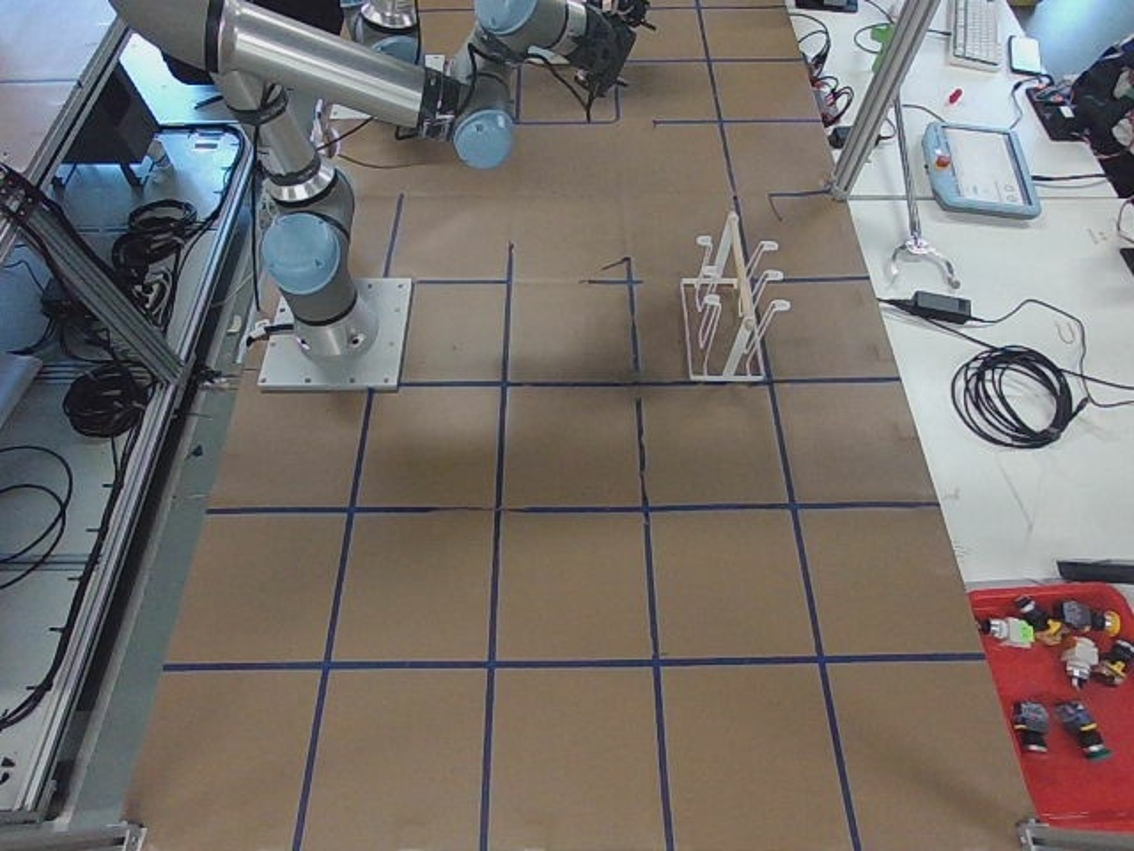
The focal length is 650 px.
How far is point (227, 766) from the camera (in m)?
0.88
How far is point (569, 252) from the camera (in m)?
1.34
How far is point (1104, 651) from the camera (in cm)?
98.9
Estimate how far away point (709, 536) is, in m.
1.04
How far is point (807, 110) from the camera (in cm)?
155.3
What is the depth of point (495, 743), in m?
0.90
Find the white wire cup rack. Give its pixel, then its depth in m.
(725, 327), 1.228 m
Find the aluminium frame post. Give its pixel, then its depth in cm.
(906, 38), 110.5 cm
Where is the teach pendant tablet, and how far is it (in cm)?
(970, 169), 151.4 cm
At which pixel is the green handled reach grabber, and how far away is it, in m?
(915, 243), 1.416 m
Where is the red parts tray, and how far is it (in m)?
(1062, 651), 0.999 m
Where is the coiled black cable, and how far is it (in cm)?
(1001, 396), 121.1 cm
